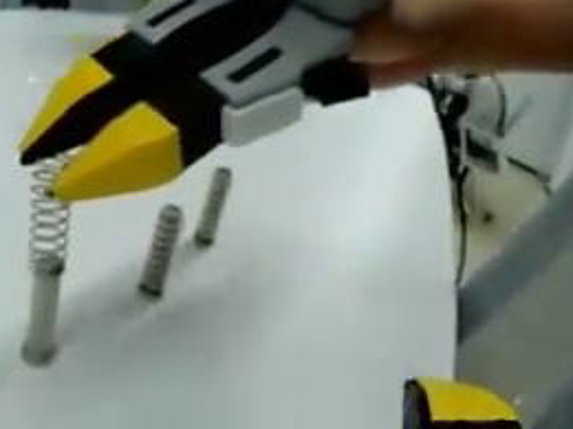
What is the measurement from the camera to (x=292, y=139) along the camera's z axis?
2.081ft

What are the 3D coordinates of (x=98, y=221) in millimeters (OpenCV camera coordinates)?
(-133, 6, 313)

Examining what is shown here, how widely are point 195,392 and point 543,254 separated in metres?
0.298

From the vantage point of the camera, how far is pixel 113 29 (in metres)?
1.091

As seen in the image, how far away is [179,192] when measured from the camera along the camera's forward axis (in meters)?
0.394

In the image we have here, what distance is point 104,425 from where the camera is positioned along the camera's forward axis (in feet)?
0.582

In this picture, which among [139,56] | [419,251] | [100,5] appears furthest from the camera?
[100,5]

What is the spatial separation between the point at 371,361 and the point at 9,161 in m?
0.321

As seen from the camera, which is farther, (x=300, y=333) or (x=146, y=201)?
(x=146, y=201)

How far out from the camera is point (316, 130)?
71.8 centimetres

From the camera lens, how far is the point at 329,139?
27.23 inches

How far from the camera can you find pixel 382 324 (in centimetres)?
31.9

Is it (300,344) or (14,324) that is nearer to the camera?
(14,324)

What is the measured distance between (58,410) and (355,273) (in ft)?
0.813

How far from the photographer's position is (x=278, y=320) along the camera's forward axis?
0.944ft

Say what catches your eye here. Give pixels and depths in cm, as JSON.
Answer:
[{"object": "spring", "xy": [47, 210], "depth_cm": 15.6}]

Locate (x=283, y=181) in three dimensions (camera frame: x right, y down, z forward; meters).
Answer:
(-0.003, -0.034, 0.488)

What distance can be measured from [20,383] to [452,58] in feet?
0.893
